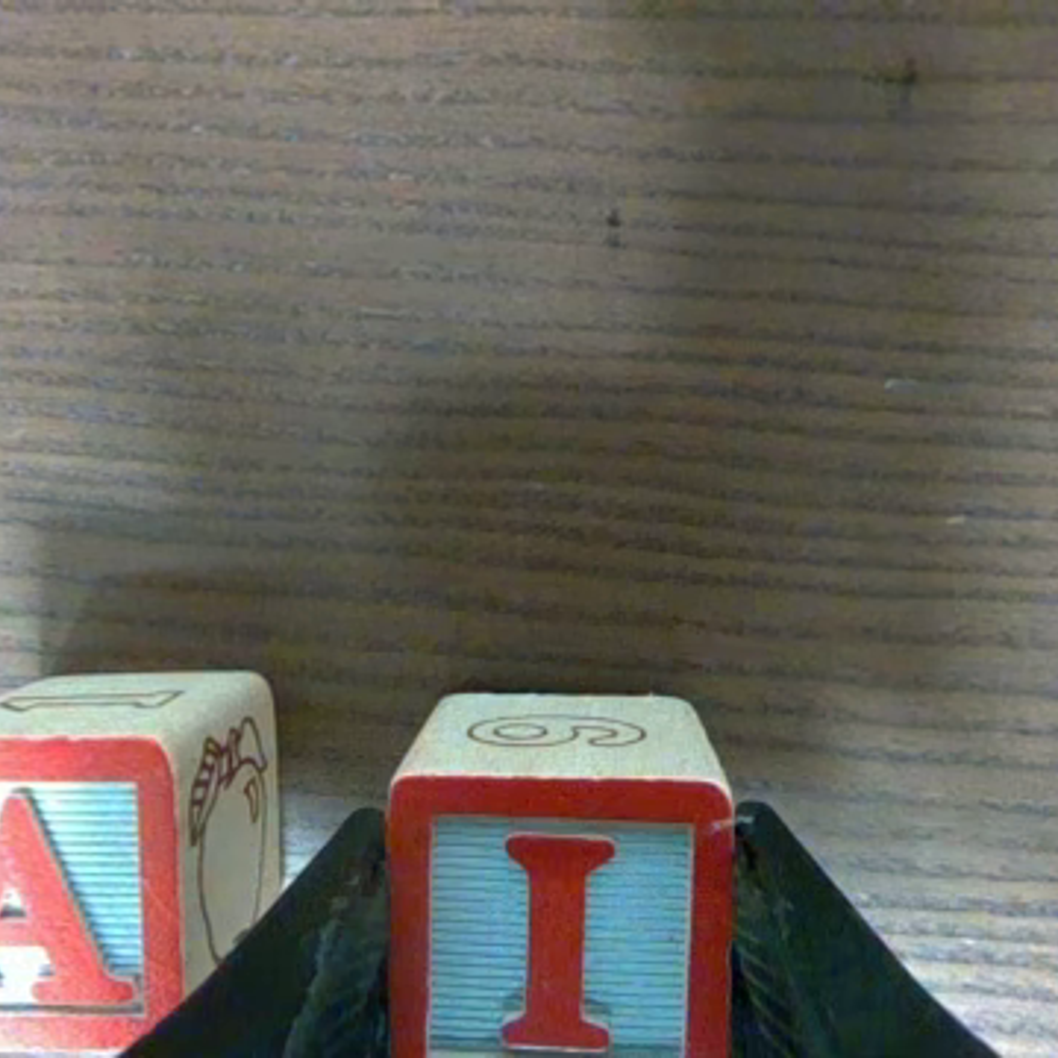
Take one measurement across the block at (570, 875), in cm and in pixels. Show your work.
Actual size ~ 2.9 cm
Edges: (392, 875), (730, 875)
Size in pixels = 730 - 392 = 338 px
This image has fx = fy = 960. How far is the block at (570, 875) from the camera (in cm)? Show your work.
Depth = focal length * actual size / size in pixels = 960 * 2.9 / 338 = 8.2 cm
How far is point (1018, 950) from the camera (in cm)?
11.7
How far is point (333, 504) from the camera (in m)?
0.12
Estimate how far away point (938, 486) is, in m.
0.11
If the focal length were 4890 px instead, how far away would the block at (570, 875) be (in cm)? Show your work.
Depth = focal length * actual size / size in pixels = 4890 * 2.9 / 338 = 42.0 cm
